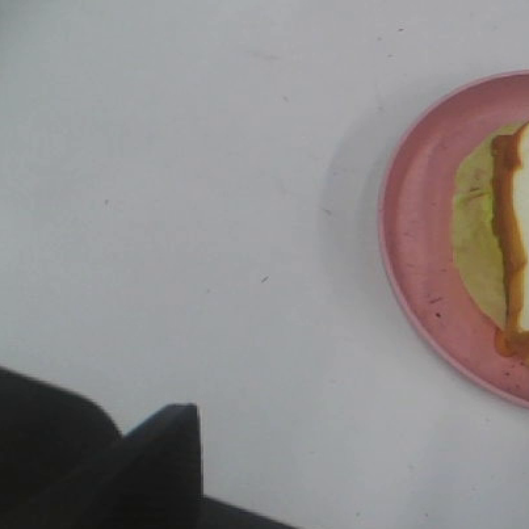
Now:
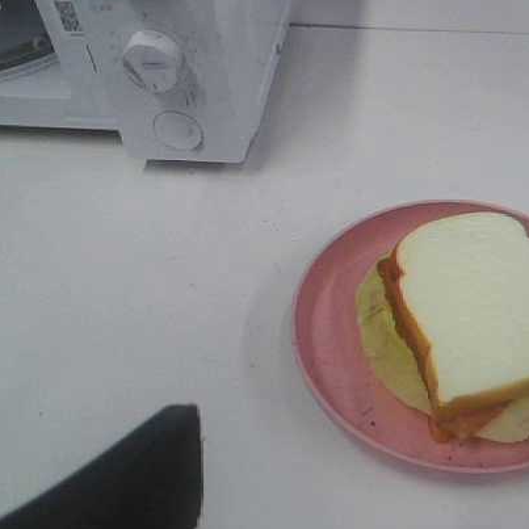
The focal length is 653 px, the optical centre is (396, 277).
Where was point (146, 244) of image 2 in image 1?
[244, 33]
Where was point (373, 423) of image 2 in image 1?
[438, 314]
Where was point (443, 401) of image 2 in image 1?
[522, 328]
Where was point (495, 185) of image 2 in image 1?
out of view
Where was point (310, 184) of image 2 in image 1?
[440, 6]
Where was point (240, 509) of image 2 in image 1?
[288, 361]
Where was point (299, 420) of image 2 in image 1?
[365, 287]
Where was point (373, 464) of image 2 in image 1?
[428, 355]
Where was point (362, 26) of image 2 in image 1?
out of view
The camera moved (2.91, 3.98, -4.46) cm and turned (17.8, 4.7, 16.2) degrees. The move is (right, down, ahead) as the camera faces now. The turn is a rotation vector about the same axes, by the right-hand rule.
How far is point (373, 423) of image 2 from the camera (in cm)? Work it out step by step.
Match in image 1: (438, 314)
Lens distortion: small
With the camera's turn undone = (438, 314) rotated by (-17.8, -4.7, -16.2) degrees = (425, 518)
Parallax in y = 518 - 423 = 95 px
Pixels from centre = 518 - 277 = 241 px
Depth = (focal length * move down - pixels from centre * move ahead) / parallax = (653 * 3.98 - 241 * (-4.46)) / 95 = (2598.94 - (-1074.86)) / 95 = 3673.8 / 95 = 38.7 cm
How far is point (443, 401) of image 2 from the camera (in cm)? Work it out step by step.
Match in image 1: (522, 328)
Lens distortion: small
With the camera's turn undone = (522, 328) rotated by (-17.8, -4.7, -16.2) degrees = (513, 506)
Parallax in y = 506 - 401 = 105 px
Pixels from centre = 506 - 277 = 229 px
Depth = (focal length * move down - pixels from centre * move ahead) / parallax = (653 * 3.98 - 229 * (-4.46)) / 105 = (2598.94 - (-1021.34)) / 105 = 3620.28 / 105 = 34.5 cm
